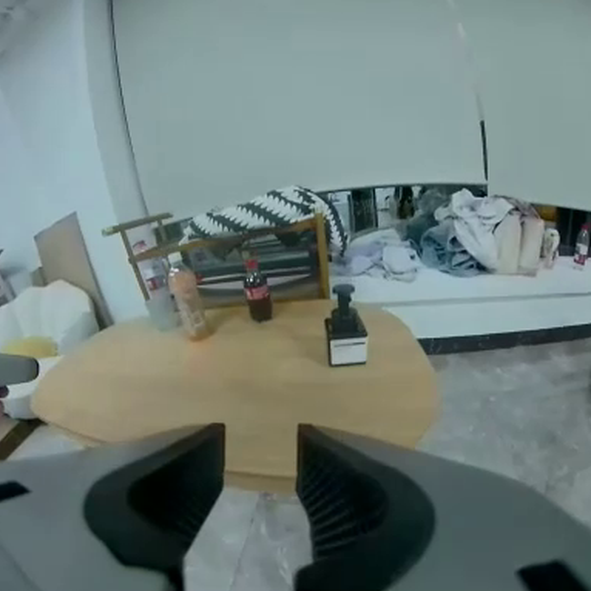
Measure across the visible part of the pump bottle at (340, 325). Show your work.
True size: about 6.6 cm
Edge pixels: (324, 327), (363, 323)
Size in pixels = sqrt((363 - 324)^2 + (327 - 323)^2) = 39 px
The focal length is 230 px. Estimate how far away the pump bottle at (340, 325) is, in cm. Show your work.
Depth = focal length * true size / size in pixels = 230 * 6.6 / 39 = 38.9 cm
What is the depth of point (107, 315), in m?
1.399
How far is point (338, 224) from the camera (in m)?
0.658
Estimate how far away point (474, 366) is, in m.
0.827
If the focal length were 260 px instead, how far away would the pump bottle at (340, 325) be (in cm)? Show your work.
Depth = focal length * true size / size in pixels = 260 * 6.6 / 39 = 44.0 cm
